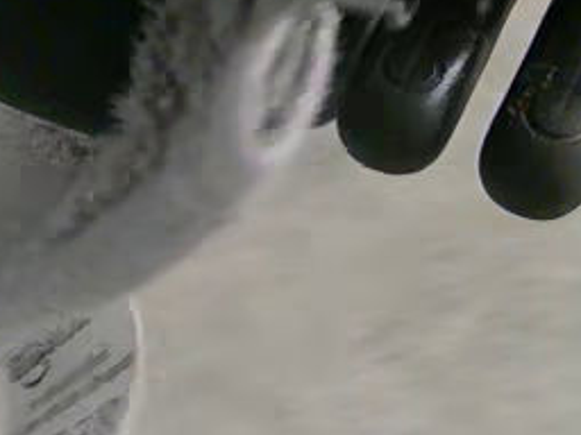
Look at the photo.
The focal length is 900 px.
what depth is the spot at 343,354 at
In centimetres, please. It's 58.2 centimetres away.
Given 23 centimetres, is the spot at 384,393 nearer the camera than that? Nope
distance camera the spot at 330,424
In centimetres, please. Approximately 57.9 centimetres.
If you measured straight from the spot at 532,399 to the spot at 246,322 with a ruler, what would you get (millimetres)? I get 191 millimetres.
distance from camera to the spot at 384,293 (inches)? 23.0 inches, roughly.
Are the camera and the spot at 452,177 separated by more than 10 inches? Yep
